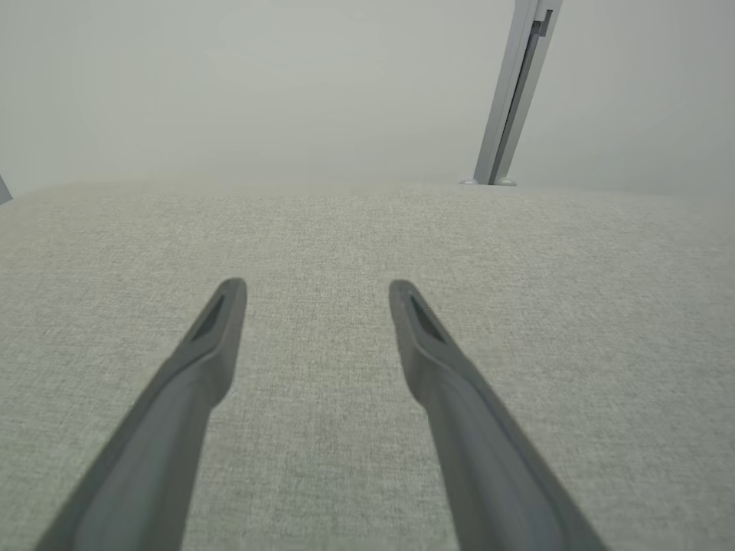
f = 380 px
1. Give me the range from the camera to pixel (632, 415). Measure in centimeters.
Roughly 18.2 cm.
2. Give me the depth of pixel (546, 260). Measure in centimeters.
Roughly 27.1 cm.
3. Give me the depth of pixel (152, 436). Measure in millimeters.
Roughly 61 mm.
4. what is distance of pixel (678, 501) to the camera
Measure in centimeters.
Roughly 15.5 cm.
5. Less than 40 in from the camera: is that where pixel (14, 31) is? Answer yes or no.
Yes.
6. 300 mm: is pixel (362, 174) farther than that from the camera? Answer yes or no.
Yes.
